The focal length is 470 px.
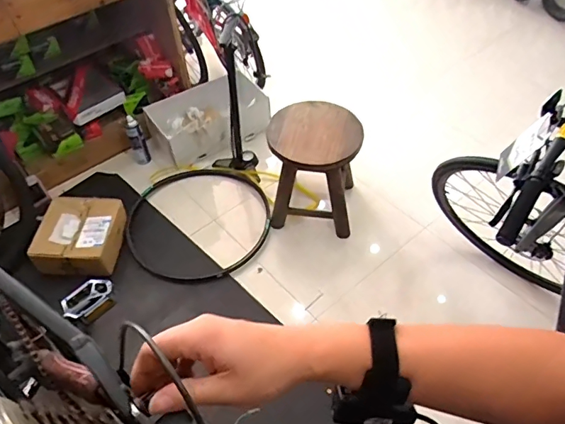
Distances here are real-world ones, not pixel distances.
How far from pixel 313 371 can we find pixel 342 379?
0.078 feet

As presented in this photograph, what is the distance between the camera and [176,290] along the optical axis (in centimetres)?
178.4

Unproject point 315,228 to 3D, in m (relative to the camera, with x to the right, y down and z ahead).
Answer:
(0.140, 0.070, 1.948)

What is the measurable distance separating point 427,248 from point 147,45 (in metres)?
1.571

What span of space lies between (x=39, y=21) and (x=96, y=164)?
0.650 meters

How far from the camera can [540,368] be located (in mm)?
337

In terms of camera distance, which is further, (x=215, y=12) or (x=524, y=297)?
(x=215, y=12)

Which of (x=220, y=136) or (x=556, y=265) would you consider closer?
(x=556, y=265)

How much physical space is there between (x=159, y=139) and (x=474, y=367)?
210.5cm

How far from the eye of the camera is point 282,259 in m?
1.971

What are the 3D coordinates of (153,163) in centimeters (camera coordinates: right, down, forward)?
(-60.2, -22.6, 220.4)

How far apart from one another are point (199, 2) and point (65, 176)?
1.065 m

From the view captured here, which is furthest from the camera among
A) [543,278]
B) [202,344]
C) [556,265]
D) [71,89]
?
[71,89]

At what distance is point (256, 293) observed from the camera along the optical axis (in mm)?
1706

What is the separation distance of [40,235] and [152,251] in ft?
1.361

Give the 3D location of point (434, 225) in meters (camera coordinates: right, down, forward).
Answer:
(0.623, 0.057, 1.891)

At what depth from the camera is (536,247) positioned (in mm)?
1382

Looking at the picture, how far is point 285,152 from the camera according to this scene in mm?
1655

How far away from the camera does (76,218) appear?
6.024 feet

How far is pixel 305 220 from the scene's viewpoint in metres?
1.928

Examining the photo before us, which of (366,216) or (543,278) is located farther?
(366,216)

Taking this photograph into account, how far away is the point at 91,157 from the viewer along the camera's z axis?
2.114 meters

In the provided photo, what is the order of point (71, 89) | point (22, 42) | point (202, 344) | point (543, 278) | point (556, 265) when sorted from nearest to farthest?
point (202, 344), point (556, 265), point (543, 278), point (22, 42), point (71, 89)
